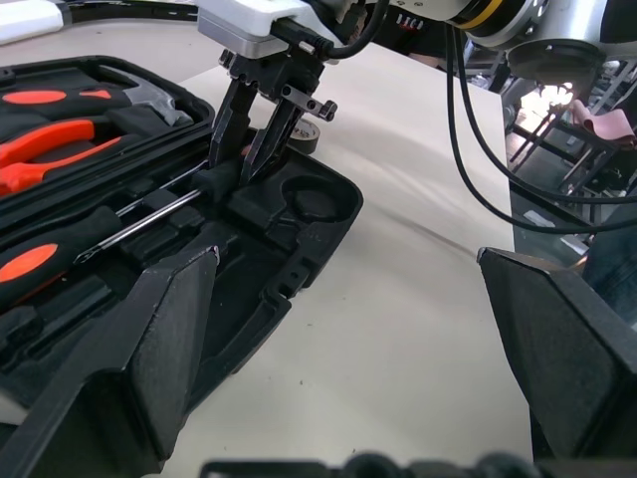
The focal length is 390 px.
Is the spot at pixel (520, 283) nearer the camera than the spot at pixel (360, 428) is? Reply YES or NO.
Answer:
YES
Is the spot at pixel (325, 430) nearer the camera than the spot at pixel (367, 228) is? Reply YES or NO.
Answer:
YES
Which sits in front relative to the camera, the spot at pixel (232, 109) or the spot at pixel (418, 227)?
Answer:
the spot at pixel (232, 109)
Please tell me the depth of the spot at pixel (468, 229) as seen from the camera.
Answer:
352 millimetres
